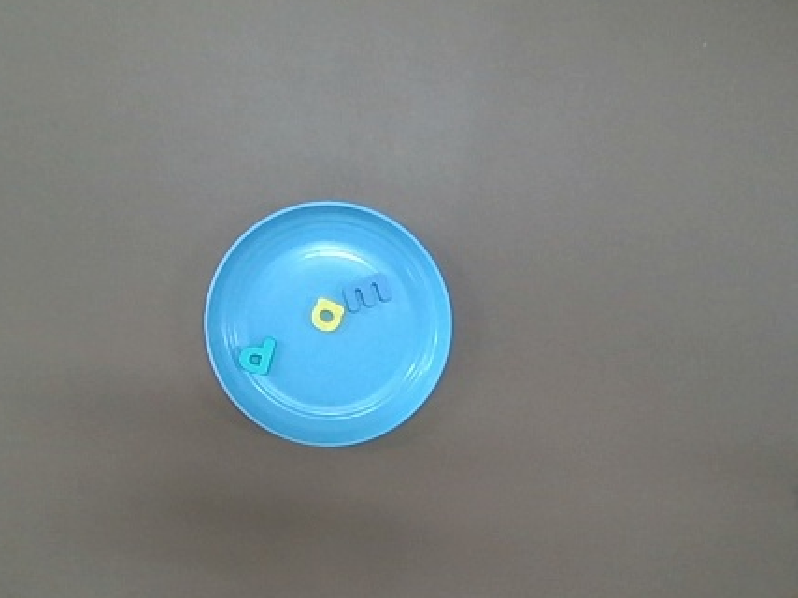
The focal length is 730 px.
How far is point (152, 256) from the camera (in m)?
0.591
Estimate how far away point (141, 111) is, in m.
0.570
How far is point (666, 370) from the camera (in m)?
0.621
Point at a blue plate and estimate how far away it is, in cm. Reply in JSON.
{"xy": [397, 385], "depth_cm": 60.2}
